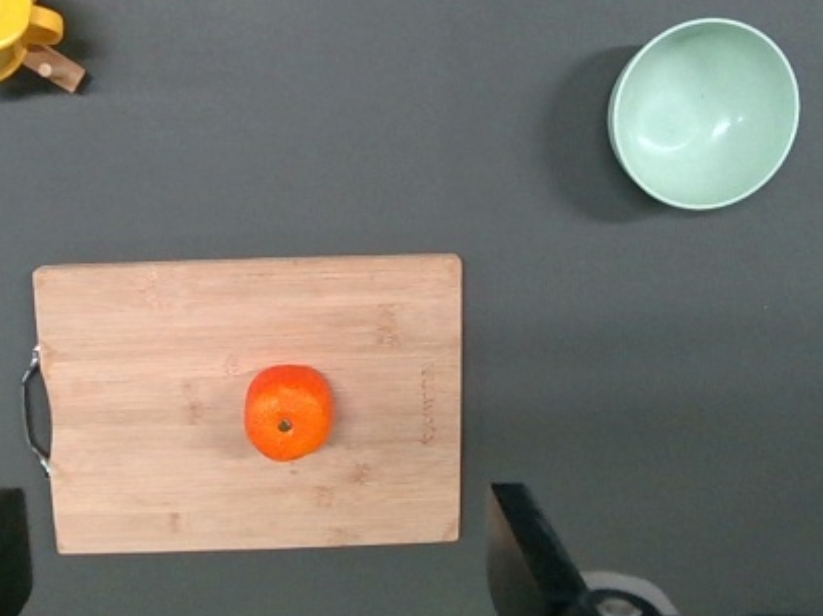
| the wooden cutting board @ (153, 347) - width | 0.32 m |
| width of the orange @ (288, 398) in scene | 0.07 m |
